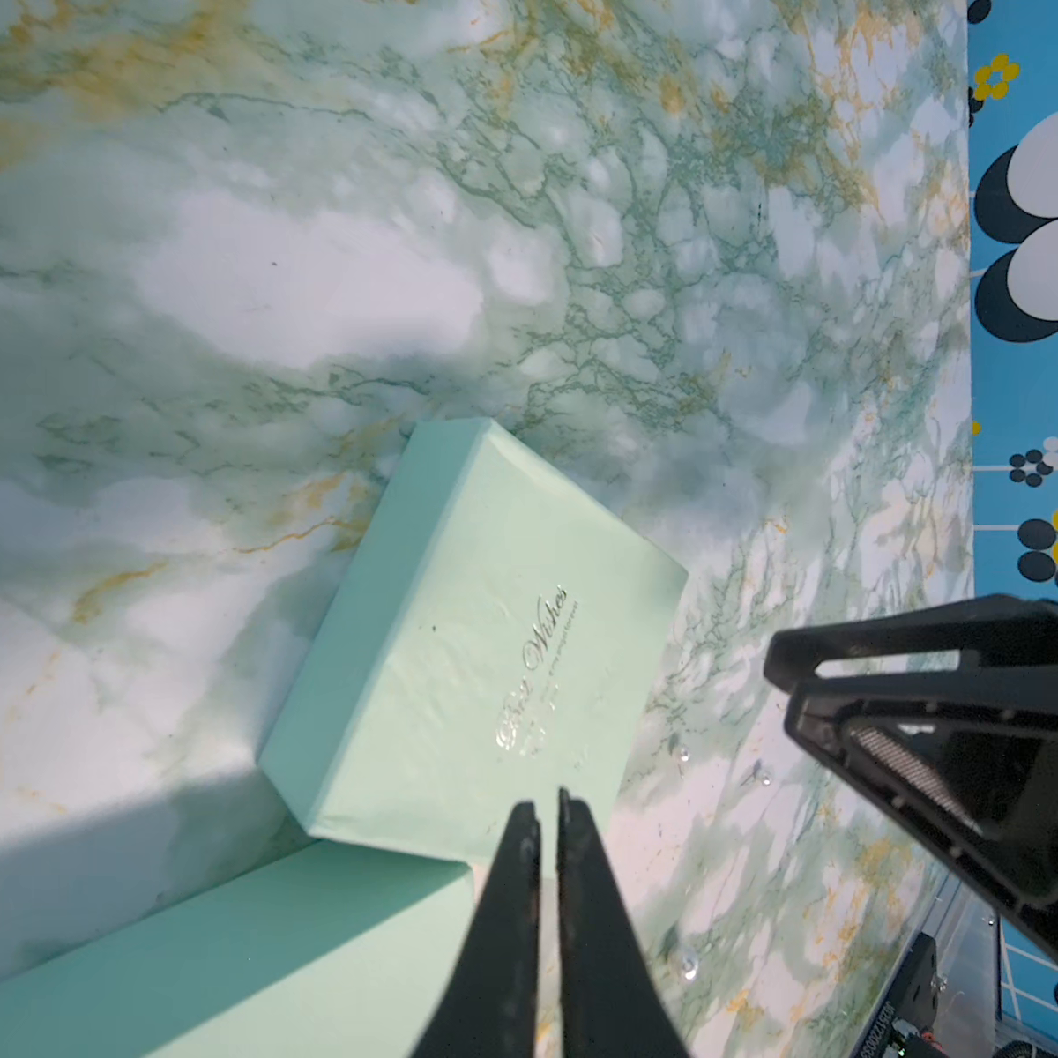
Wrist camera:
[request] the depth at the mint jewelry box located at [472, 632]? Round it.
[reply] 14 cm from the camera.
[request] teleop here, will the mint jewelry box located at [472, 632] fit between the pads at 22 cm open? Return a boolean.
[reply] True
[request] The green-and-gold marbled tabletop located at [216, 276] — depth? Round it.
[reply] Roughly 13 cm.
